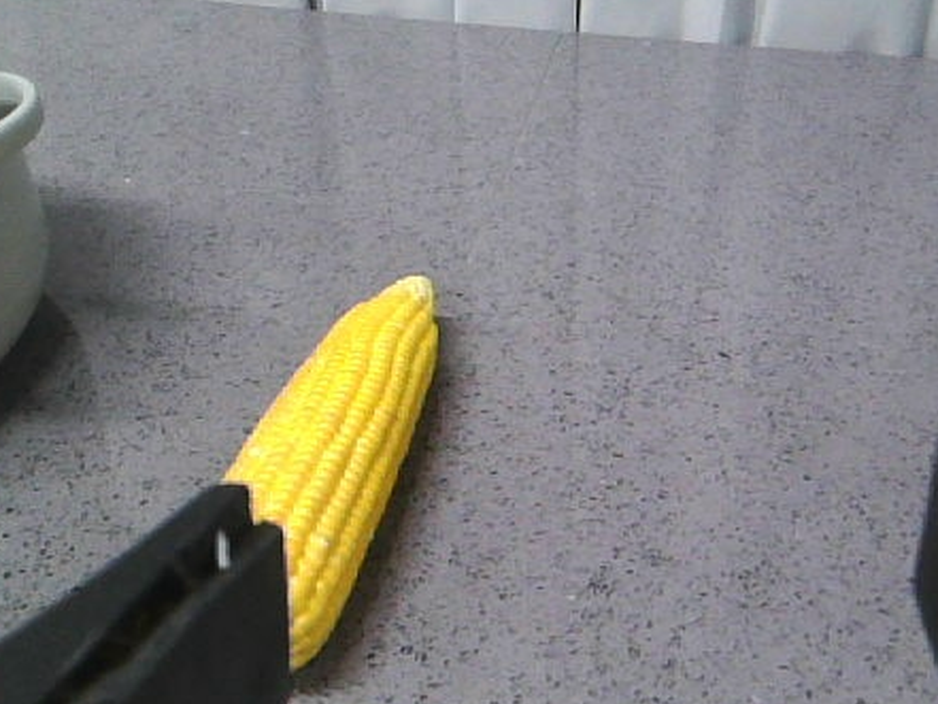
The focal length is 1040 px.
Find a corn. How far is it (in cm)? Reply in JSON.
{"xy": [320, 458], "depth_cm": 32.8}
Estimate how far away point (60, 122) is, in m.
0.611
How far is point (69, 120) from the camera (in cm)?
61.4
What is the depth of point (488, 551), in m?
0.356
